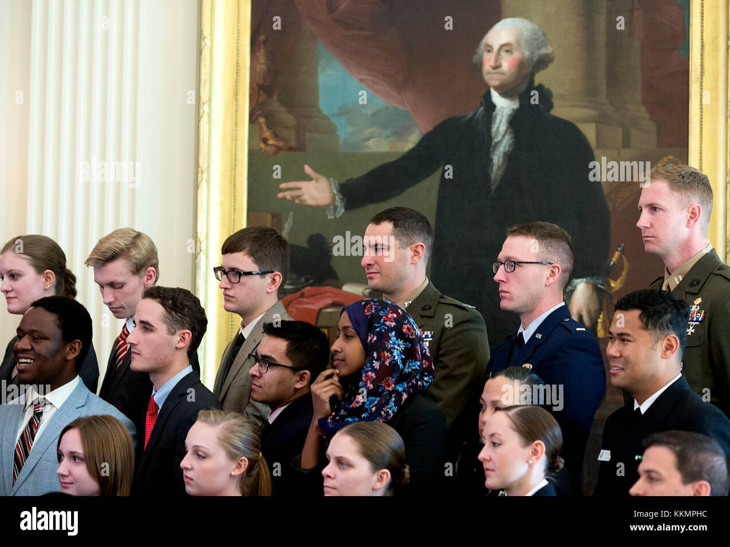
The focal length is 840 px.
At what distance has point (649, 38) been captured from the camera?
21.3 feet

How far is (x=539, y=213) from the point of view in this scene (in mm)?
6448

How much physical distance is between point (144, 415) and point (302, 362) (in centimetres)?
89

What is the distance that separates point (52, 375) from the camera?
402 cm

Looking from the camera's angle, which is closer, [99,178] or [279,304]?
[279,304]

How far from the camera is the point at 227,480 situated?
3.43 m

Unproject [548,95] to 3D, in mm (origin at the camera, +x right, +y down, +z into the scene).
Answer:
(1412, -1370, 6475)

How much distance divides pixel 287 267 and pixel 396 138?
7.65 feet

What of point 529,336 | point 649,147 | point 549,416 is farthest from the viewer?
point 649,147

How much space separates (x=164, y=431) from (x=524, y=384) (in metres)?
1.57

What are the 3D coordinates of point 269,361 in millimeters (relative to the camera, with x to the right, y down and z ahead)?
(-448, 417, 3968)

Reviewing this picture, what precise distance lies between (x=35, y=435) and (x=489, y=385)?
2.07 m

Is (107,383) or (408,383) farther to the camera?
(107,383)

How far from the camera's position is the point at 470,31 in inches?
260

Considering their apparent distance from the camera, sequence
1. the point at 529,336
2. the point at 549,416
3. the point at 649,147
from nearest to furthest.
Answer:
the point at 549,416
the point at 529,336
the point at 649,147

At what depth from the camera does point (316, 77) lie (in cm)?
670

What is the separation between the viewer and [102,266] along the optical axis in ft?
16.0

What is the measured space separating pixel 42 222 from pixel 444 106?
3.40 meters

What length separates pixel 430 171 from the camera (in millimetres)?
6575

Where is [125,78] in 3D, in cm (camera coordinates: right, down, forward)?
(-199, -162, 698)

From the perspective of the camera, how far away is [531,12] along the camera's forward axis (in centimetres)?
654

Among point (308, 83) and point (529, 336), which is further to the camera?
point (308, 83)

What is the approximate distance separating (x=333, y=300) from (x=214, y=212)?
3.92 feet
